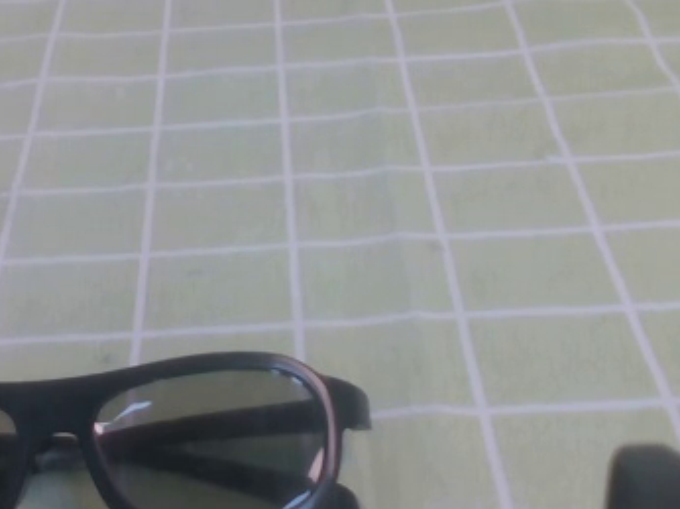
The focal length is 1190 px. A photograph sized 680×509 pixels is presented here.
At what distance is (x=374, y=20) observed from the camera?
1.714ft

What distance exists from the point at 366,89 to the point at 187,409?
0.696 feet

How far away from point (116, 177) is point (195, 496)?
16.9cm

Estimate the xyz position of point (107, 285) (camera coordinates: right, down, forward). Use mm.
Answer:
(-75, 10, 380)

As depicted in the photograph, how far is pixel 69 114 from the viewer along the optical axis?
46.8 cm

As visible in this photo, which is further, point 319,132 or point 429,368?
point 319,132

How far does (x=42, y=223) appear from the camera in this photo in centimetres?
41.0

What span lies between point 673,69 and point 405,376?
0.203 metres

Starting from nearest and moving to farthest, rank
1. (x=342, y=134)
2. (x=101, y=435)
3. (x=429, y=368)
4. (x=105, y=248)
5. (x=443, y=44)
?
(x=101, y=435)
(x=429, y=368)
(x=105, y=248)
(x=342, y=134)
(x=443, y=44)

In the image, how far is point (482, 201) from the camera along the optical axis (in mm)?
411

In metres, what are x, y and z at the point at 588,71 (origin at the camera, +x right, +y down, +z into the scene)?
(0.096, -0.070, 0.478)

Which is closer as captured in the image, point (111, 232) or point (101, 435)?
point (101, 435)

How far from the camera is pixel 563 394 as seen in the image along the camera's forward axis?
33.4cm

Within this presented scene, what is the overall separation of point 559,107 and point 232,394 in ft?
0.697

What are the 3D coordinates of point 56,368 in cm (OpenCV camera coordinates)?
(-8.4, 3.4, 34.9)

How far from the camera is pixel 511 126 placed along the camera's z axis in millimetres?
448

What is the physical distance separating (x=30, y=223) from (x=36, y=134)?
6.1 cm

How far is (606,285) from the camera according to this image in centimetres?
37.1

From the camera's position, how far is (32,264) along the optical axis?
0.391 meters

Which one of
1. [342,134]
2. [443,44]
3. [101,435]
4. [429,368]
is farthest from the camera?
[443,44]

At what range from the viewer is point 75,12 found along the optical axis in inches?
21.35

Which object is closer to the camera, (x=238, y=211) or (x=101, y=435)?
(x=101, y=435)

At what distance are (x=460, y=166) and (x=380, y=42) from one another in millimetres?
100
